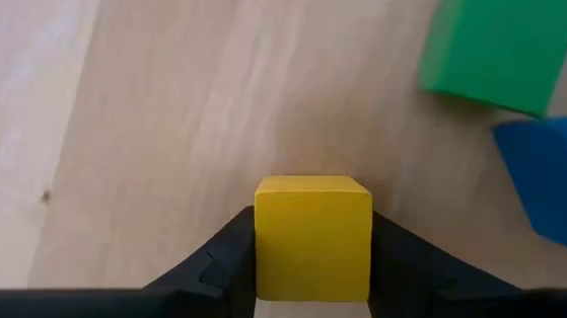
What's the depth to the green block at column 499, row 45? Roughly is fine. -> 8 cm
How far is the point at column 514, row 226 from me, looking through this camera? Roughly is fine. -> 11 cm
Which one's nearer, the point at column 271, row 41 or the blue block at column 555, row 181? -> the blue block at column 555, row 181
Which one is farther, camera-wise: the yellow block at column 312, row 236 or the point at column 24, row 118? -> the point at column 24, row 118
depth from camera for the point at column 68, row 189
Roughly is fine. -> 12 cm
